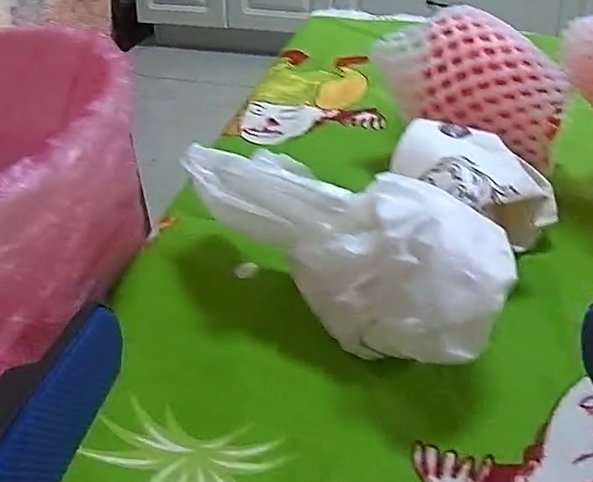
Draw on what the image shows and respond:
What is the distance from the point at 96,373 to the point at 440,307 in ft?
0.37

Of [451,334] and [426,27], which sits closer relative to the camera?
[451,334]

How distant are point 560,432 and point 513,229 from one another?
0.290 feet

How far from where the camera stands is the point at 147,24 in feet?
6.66

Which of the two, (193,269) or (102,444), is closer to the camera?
(102,444)

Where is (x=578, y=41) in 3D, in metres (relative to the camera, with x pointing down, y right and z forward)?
(-0.097, 0.141, 0.243)

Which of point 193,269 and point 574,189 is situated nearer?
point 193,269

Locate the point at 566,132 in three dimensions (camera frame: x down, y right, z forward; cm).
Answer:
(-6.7, 17.6, 33.3)

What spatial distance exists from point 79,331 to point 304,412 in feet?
0.38

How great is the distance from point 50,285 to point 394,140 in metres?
0.22

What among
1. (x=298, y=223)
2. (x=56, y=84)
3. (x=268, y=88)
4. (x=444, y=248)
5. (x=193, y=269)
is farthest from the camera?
(x=268, y=88)

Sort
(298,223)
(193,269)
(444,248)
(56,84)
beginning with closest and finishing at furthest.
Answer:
1. (444,248)
2. (298,223)
3. (193,269)
4. (56,84)

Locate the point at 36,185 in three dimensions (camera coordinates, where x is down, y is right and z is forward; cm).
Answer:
(-1.6, -8.9, 17.7)

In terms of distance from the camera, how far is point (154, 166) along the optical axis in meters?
1.43

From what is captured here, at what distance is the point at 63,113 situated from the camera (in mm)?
322

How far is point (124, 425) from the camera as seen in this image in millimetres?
196

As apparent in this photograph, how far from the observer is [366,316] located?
201 mm

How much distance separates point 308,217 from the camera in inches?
7.70

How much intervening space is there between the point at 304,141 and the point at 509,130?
12.4cm

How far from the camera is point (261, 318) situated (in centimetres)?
23.5

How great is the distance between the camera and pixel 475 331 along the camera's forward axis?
180 millimetres

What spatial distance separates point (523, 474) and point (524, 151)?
162mm

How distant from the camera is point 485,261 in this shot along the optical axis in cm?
17.5
